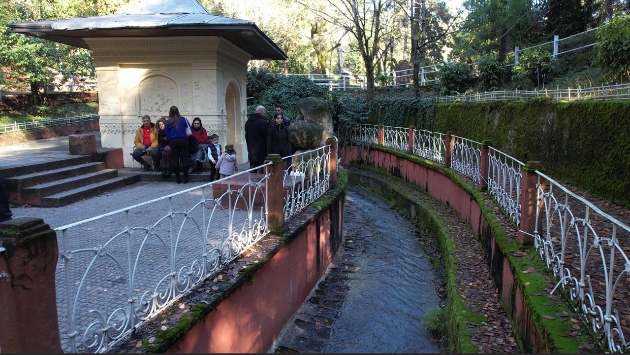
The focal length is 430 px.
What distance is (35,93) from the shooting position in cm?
2306

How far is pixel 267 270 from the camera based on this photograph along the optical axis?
527 cm

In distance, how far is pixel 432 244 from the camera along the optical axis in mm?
9516

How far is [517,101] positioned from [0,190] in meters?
12.1

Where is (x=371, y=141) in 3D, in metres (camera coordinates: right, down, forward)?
(2.56, -1.61, 19.30)

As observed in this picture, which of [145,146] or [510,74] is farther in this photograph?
[510,74]

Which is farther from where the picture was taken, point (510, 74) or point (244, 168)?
point (510, 74)

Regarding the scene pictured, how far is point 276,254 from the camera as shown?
5.51 metres

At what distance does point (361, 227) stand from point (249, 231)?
6.46m

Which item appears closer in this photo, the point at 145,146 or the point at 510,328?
the point at 510,328

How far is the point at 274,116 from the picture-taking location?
8602 mm

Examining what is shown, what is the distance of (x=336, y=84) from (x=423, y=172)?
1801 centimetres

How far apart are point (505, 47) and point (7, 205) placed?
25.4m

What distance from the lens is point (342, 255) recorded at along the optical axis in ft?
30.3

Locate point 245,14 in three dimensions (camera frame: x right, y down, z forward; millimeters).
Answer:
(-5248, -12345, 32469)

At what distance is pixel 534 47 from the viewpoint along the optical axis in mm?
19812

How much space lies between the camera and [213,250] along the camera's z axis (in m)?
4.53

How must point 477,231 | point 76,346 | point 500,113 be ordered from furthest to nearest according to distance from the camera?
point 500,113, point 477,231, point 76,346

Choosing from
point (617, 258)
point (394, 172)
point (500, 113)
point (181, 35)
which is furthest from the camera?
point (394, 172)

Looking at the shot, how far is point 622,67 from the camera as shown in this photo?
38.4 feet

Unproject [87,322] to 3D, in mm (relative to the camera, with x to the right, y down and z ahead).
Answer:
(-1829, 1165, 3438)

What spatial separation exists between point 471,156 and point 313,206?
4213mm

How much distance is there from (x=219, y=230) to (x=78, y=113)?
22.0 metres
